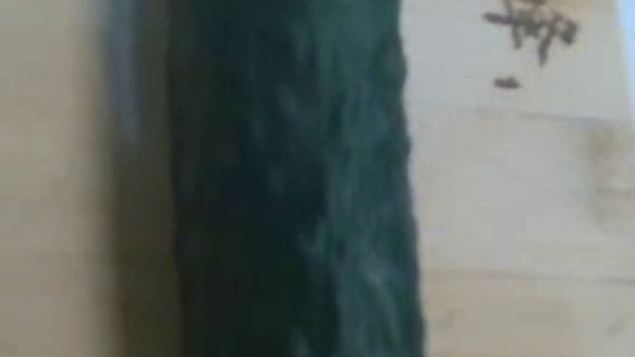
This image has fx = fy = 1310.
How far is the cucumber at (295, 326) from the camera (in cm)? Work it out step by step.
True size: about 3.6 cm
Edge pixels: (183, 333), (421, 320)
Size in the image = sqrt((421 - 183)^2 + (333 - 320)^2) = 238 px
Depth = focal length * true size / size in the image = 1310 * 3.6 / 238 = 19.8 cm
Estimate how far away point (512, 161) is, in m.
0.251
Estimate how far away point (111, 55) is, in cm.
23.1
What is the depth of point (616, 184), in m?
0.257
